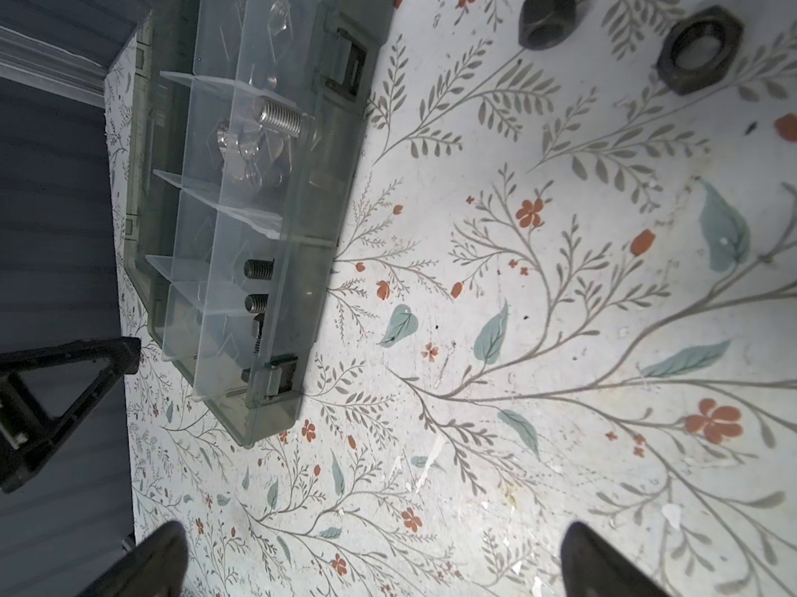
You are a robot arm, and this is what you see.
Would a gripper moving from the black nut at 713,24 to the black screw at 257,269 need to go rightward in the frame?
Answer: No.
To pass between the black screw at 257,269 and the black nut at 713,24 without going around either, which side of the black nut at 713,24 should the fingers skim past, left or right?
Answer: Left.
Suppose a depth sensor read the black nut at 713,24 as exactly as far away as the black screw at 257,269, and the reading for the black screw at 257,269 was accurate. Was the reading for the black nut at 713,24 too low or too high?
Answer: Too high.
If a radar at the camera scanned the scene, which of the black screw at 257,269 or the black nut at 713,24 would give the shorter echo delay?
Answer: The black nut.
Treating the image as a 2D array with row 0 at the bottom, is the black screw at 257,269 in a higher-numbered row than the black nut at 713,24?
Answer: No.
